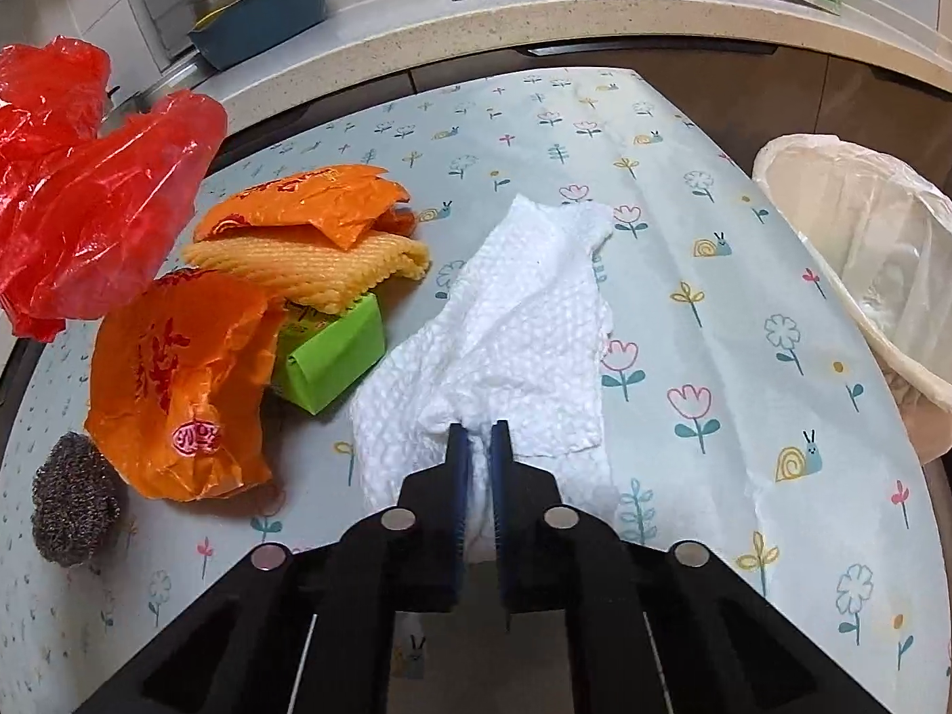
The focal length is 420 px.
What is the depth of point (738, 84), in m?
0.348
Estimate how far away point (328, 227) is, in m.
0.150
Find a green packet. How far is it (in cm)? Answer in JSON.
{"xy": [321, 353], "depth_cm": 13.4}
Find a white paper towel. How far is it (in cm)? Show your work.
Position in the image: (517, 341)
Endpoints: (365, 380), (599, 375)
Span in the image = √((599 − 365)² + (380 − 375)²) = 234 px
Physical span ≈ 8.1 cm
Distance = focal length × physical span ÷ span in the image = 420 × 8.1 ÷ 234 = 14.5 cm
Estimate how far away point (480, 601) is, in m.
0.101
